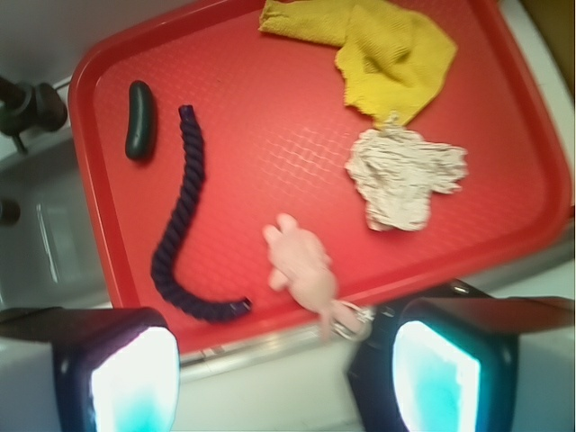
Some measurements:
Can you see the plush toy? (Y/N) Y.
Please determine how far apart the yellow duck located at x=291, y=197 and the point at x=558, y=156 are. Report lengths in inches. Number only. No yellow duck in view.
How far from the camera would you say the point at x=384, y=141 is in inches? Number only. 10.0
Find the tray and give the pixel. x=504, y=135
